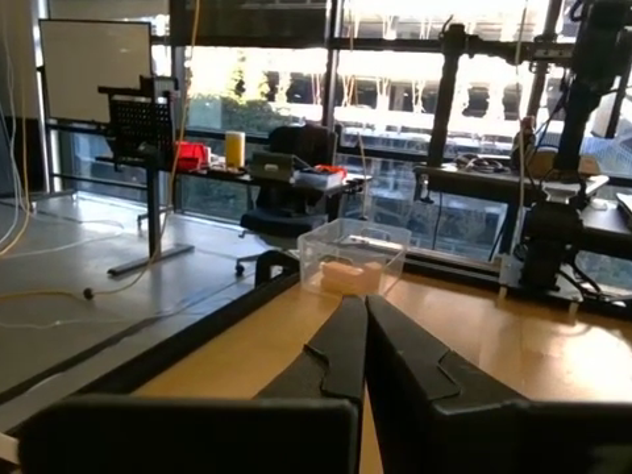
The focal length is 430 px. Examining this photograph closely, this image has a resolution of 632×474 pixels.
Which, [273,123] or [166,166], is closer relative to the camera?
[166,166]

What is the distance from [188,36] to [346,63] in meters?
1.60

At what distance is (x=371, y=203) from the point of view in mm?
3550

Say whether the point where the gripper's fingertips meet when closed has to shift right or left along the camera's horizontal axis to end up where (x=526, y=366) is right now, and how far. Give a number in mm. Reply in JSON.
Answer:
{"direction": "right", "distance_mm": 236}

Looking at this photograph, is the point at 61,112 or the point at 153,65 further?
the point at 61,112

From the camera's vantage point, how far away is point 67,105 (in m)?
4.25

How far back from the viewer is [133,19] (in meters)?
4.06

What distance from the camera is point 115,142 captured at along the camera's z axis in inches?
98.80

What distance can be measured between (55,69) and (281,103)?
2.33m

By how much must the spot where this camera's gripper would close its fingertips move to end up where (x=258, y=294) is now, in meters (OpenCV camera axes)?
(-0.091, 0.059, 0.484)

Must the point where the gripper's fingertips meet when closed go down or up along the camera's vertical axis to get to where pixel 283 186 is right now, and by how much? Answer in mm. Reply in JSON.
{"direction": "up", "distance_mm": 285}

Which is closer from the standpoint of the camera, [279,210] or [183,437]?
[183,437]

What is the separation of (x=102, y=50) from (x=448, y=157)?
3.87 meters

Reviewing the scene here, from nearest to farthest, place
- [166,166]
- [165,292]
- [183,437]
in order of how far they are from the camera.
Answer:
1. [183,437]
2. [166,166]
3. [165,292]

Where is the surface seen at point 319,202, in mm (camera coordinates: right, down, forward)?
(22, -209, 2563)

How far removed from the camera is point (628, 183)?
2.94 m

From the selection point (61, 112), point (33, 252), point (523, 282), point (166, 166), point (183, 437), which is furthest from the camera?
point (61, 112)

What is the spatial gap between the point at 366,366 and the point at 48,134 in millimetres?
5336

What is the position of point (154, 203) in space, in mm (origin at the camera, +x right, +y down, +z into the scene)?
(-1089, -227, 2907)

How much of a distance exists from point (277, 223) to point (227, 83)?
1831 millimetres

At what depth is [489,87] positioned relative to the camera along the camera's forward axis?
9.834 feet

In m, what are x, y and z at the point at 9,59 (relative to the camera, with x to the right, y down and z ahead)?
(-3.062, -1.773, 4.308)

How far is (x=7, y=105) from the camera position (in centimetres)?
439.2

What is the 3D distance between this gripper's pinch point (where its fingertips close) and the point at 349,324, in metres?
0.03

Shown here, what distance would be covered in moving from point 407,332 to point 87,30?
4.91 meters

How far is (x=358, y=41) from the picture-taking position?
349.1cm

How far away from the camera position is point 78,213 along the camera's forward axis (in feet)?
13.76
